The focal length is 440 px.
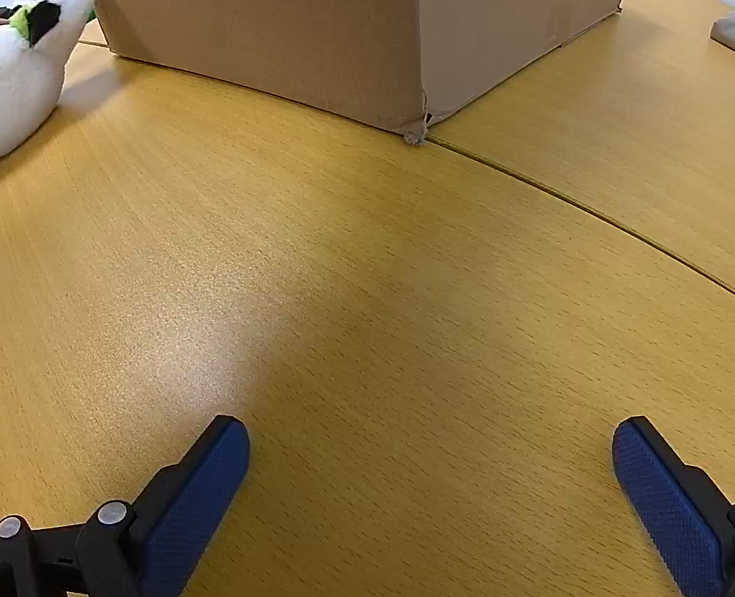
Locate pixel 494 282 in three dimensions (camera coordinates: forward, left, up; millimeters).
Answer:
(135, -41, 5)

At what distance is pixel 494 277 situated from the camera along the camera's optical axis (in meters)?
0.136

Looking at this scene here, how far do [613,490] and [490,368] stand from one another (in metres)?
0.049

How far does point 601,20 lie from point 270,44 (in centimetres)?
28.2

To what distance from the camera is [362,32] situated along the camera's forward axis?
151 millimetres

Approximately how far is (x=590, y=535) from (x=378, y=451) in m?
0.059

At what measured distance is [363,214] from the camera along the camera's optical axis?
0.161m

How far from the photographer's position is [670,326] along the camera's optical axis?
11.5 centimetres

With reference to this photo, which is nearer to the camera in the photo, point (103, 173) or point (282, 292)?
point (282, 292)

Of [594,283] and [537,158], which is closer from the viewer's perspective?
[594,283]

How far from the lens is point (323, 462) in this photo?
0.357 ft

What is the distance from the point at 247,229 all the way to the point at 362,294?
0.059 m

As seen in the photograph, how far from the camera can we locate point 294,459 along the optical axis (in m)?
0.110

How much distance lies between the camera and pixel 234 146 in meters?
0.202

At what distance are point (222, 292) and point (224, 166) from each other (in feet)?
0.253

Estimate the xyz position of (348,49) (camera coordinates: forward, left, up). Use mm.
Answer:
(164, 11, 106)

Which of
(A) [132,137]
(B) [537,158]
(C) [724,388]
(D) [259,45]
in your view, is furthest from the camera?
(A) [132,137]

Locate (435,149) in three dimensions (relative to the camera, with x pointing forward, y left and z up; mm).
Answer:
(180, -28, 65)

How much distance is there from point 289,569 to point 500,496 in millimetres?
57

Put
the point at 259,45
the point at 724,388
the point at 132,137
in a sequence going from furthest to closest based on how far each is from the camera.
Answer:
the point at 132,137 > the point at 259,45 > the point at 724,388

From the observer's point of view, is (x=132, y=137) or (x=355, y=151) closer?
(x=355, y=151)

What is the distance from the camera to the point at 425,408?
114mm

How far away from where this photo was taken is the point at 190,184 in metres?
0.190
